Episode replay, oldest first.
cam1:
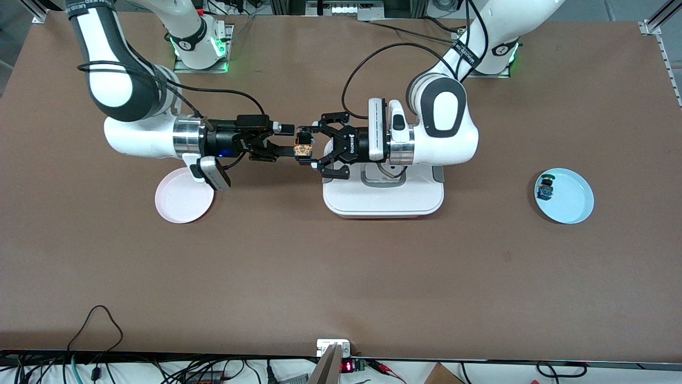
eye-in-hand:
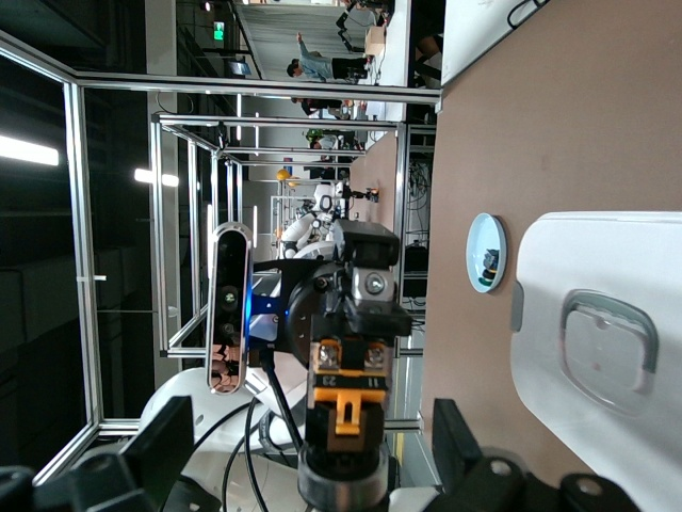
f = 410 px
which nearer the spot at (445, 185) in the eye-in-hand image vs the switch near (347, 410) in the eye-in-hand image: The switch near (347, 410) in the eye-in-hand image.
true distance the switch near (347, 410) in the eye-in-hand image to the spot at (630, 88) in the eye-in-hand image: 23.1 in.
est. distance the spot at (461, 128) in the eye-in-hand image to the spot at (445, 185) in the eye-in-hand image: 7.3 in.
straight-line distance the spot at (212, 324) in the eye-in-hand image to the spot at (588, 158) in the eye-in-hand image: 24.0 in.
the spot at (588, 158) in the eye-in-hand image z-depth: 24.5 in.
